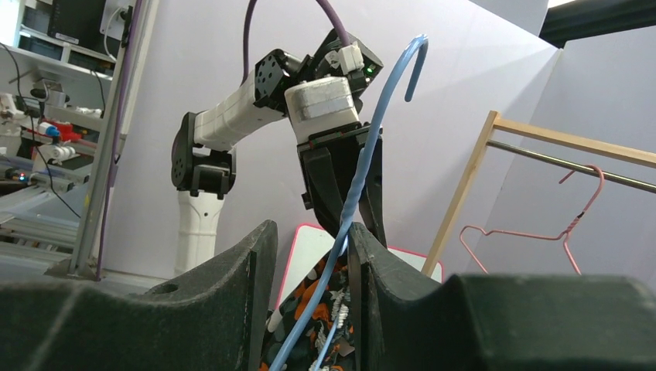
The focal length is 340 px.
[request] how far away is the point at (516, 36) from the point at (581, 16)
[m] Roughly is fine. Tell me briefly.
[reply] Roughly 2.36 m in a straight line.
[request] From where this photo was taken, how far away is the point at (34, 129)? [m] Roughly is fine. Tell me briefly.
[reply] 1.07 m from the camera.
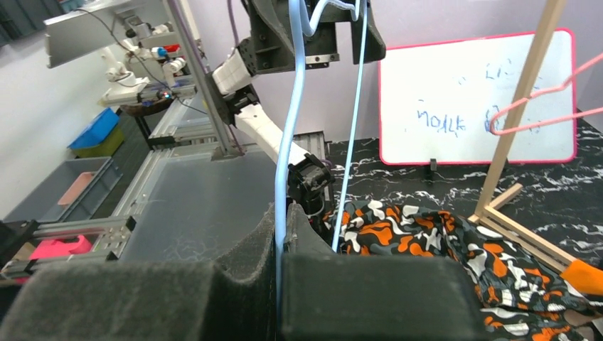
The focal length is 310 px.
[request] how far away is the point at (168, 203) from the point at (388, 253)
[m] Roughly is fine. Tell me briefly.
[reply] Roughly 0.59 m in a straight line.
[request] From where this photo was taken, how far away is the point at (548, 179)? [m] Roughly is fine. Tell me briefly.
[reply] 0.70 m from the camera.
